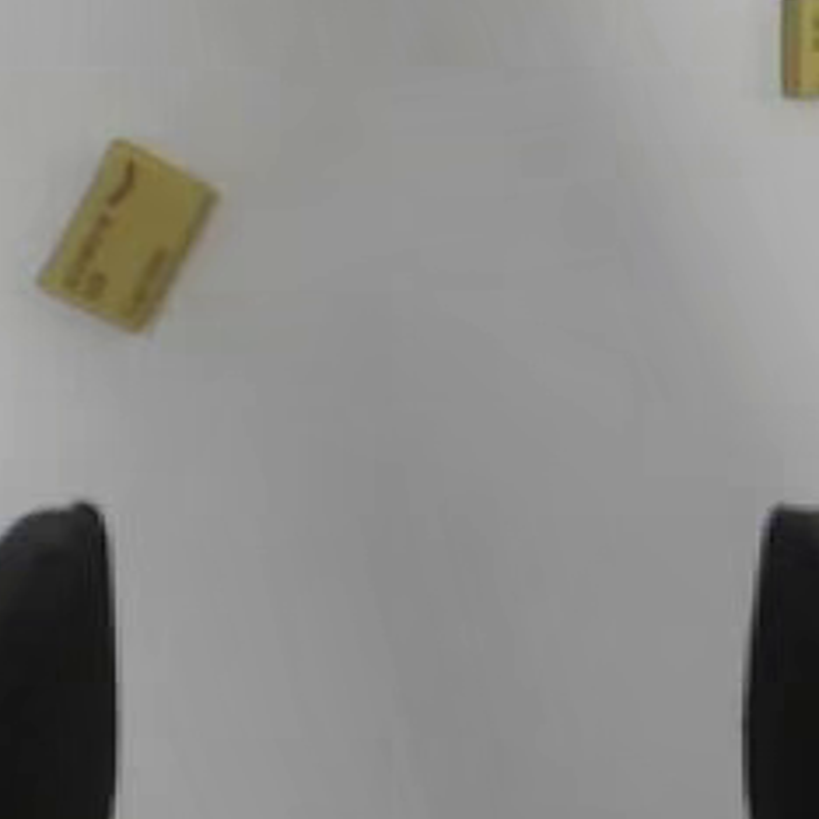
Query: I need the width of the yellow eraser located at column 124, row 250. No need to be exact.
Result: About 2 centimeters.
Query: How long would the yellow eraser located at column 124, row 250 be if I held it up to a ruler? No need to be exact.
Result: My estimate is 3 centimeters.
Query: Say the depth of the yellow eraser located at column 124, row 250. No need to be exact.
Result: About 33 centimeters from the camera.
